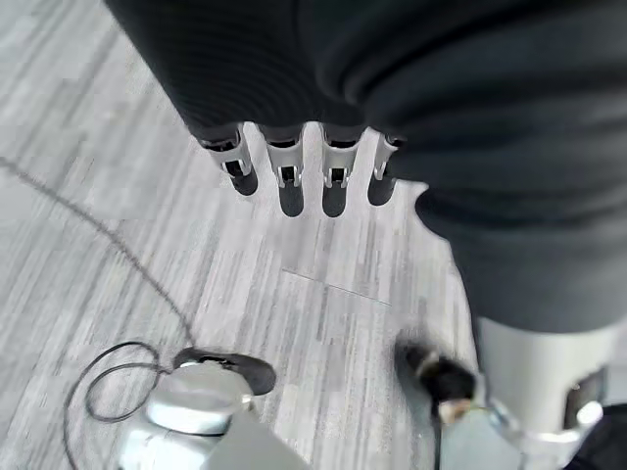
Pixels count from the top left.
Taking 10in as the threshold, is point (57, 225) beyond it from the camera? Yes
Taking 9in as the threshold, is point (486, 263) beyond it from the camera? No
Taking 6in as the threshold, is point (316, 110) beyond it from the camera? No
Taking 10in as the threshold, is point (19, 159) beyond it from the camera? Yes
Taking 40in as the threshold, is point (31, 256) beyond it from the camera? No
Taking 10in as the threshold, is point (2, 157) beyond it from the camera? Yes
